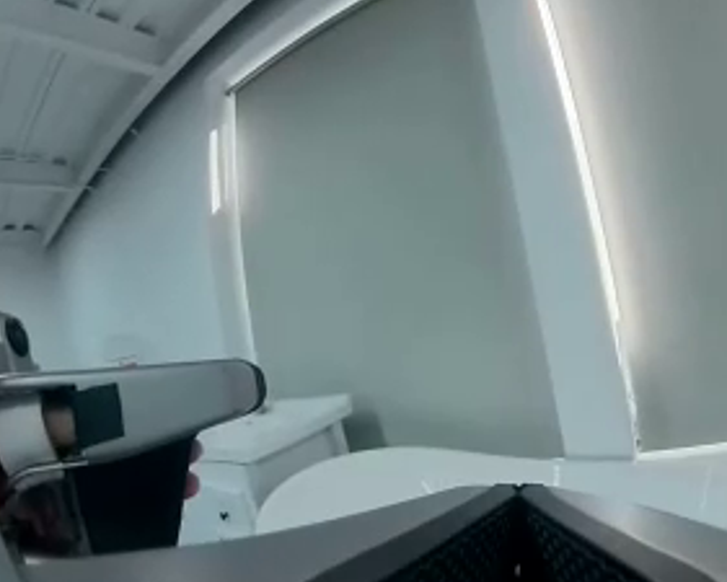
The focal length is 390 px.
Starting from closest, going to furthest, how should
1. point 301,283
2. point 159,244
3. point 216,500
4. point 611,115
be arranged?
point 611,115 < point 216,500 < point 301,283 < point 159,244

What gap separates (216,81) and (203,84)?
88 millimetres

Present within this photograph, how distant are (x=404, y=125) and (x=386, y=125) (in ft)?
0.291

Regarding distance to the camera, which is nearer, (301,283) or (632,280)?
(632,280)

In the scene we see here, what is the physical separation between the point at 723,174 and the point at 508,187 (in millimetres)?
708

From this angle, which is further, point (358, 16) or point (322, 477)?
point (358, 16)

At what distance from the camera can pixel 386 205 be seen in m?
1.567

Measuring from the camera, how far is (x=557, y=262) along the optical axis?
101.4 cm

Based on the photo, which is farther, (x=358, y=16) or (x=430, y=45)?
(x=358, y=16)

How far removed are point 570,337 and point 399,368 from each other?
2.432 ft

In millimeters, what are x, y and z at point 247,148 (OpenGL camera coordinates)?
(-648, 744, -2154)

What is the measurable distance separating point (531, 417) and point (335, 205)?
1.180 metres

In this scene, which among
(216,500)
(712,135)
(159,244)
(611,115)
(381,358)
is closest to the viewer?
(712,135)

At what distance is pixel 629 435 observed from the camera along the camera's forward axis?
887 mm

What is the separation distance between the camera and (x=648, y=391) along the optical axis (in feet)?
3.216

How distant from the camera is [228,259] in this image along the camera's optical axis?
7.115 feet

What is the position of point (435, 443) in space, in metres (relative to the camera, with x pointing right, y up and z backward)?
(0.258, -0.604, -1.484)

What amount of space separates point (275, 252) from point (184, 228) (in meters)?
0.687

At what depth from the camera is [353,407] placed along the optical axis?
1741 millimetres

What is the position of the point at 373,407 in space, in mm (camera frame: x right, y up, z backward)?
(29, -489, -1667)

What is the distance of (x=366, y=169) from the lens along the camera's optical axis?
5.341 feet

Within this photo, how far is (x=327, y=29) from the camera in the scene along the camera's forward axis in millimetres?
1783

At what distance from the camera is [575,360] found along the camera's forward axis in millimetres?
987
